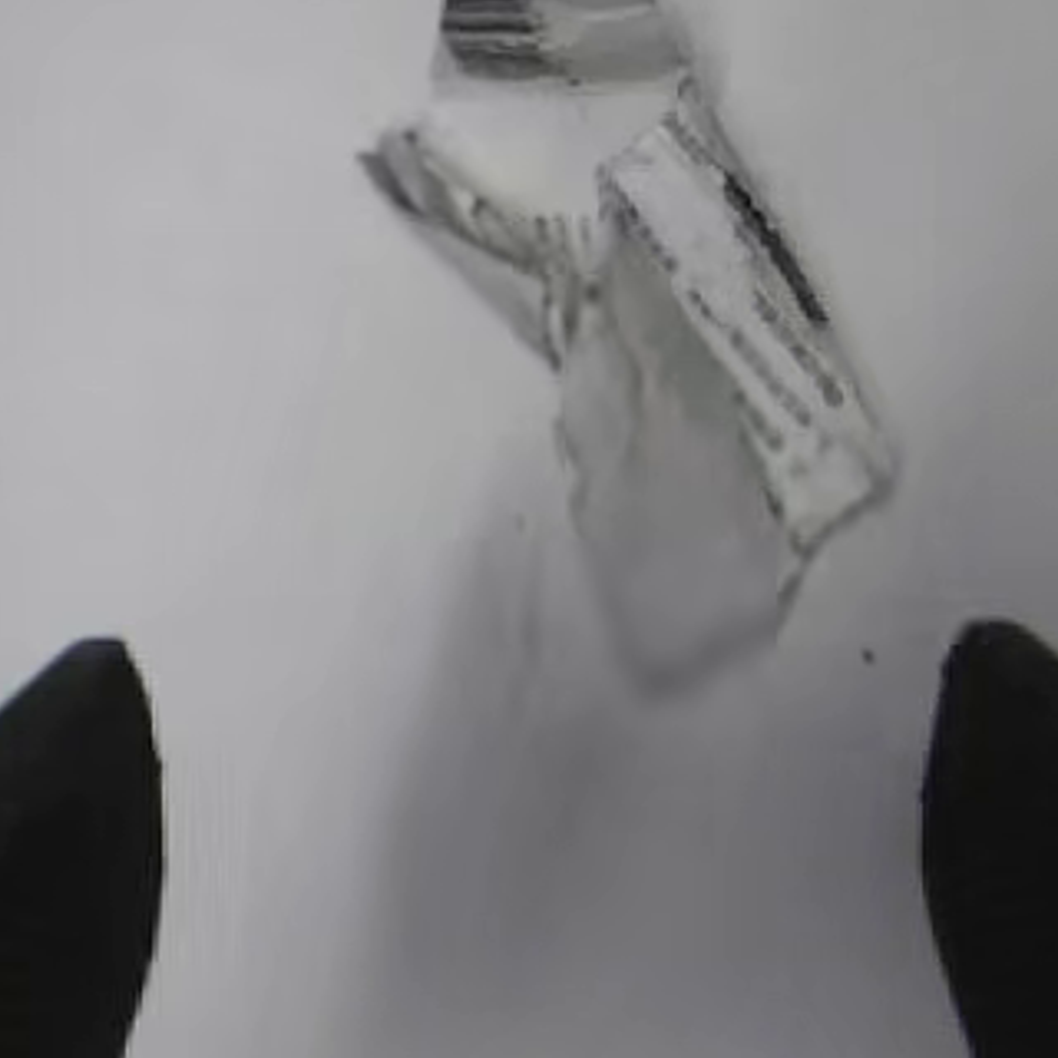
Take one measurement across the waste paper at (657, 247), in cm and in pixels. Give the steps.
Physical size ~ 3.1 cm
Opposite edges: (507, 324), (763, 194)
Apparent size = sqrt((763 - 507)**2 + (324 - 194)**2) = 287 px
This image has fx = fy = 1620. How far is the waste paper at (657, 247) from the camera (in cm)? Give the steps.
Distance from the camera = focal length * physical size / apparent size = 1620 * 3.1 / 287 = 17.5 cm
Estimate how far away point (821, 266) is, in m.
0.176
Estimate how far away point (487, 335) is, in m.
0.174
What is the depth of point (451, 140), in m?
0.174
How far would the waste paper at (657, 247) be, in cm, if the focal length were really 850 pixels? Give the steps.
Distance from the camera = focal length * physical size / apparent size = 850 * 3.1 / 287 = 9.2 cm
